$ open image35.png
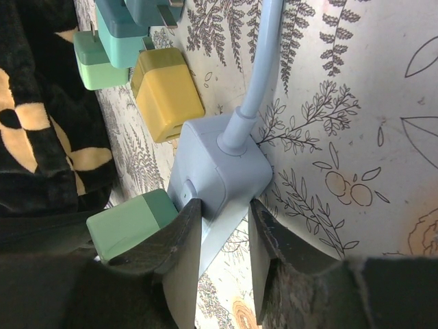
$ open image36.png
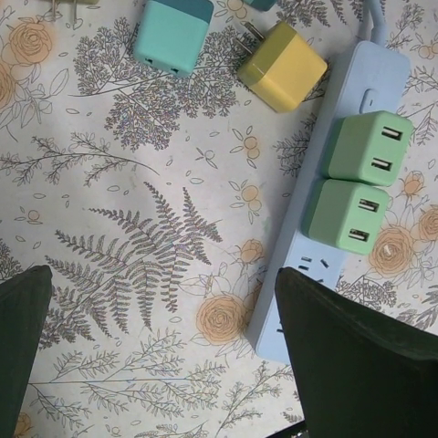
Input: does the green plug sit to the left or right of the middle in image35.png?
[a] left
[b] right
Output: a
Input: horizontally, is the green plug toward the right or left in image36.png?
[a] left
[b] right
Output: b
